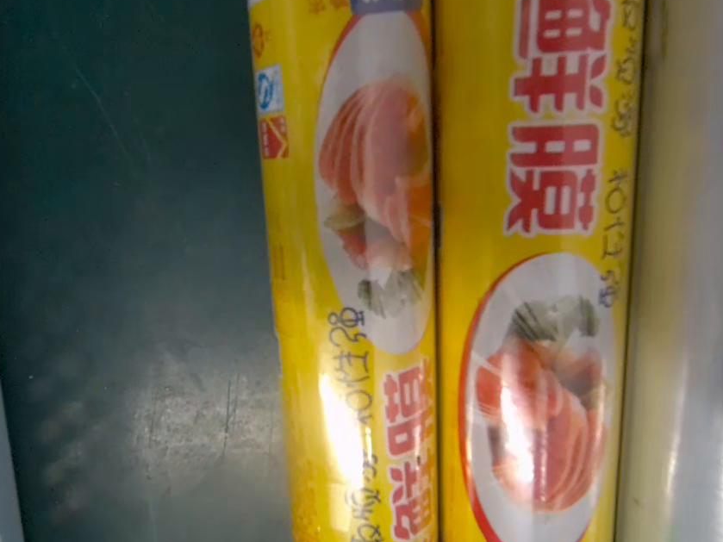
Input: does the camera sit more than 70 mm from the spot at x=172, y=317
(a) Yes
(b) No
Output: a
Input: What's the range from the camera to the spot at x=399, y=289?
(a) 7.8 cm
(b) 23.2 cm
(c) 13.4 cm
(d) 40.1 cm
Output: c
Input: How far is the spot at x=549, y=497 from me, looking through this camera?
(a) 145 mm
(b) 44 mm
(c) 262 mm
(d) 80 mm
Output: a
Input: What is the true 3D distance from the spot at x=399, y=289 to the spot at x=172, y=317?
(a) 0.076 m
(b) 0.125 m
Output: a
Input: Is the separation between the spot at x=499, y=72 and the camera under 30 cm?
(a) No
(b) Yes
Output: b
